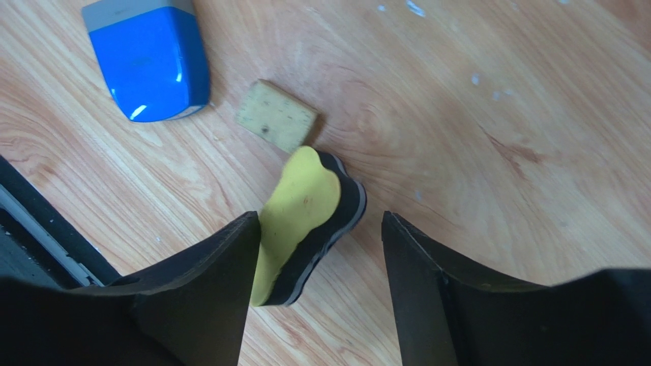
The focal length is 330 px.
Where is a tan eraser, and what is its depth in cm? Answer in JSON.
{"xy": [276, 117], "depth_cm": 14.2}
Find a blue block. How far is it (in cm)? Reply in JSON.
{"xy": [149, 57], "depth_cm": 13.7}
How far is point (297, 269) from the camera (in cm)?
12.9
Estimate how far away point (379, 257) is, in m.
0.16
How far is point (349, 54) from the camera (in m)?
0.14
